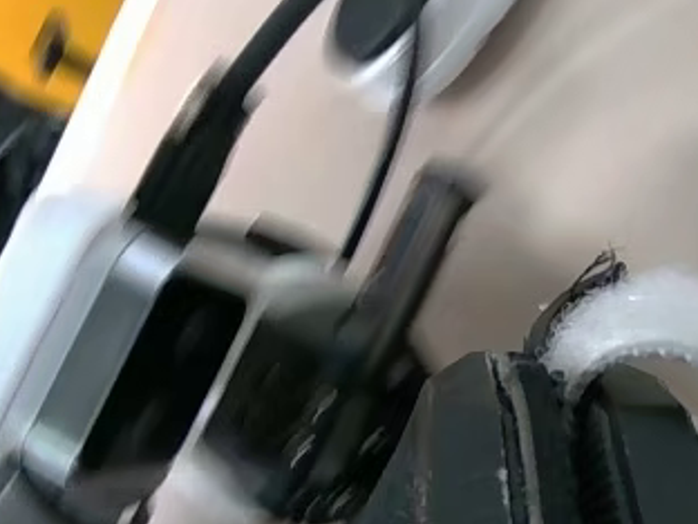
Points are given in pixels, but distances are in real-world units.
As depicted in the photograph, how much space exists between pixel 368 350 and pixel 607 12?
124 mm

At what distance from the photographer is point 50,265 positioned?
0.488ft

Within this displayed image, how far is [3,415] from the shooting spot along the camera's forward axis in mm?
148

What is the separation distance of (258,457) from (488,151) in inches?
4.80

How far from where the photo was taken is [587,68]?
0.780 ft

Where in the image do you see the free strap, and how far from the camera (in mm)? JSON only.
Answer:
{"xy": [685, 323], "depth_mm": 80}

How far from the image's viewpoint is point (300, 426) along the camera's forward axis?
0.609 ft

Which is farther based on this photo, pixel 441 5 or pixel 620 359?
pixel 441 5

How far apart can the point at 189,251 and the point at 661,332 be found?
102 mm

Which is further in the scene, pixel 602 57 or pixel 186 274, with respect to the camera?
pixel 602 57

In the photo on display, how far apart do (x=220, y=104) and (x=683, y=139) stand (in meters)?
0.107

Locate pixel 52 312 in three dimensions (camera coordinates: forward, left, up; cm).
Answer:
(14.8, 4.7, -0.8)

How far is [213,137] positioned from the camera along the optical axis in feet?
0.531

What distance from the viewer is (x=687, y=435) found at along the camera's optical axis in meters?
0.068

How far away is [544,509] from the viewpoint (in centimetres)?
6.2

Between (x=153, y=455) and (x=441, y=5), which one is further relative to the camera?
(x=441, y=5)

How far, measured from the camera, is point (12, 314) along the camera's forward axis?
0.492ft

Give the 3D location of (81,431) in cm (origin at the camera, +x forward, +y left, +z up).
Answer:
(15.6, 4.5, -2.9)
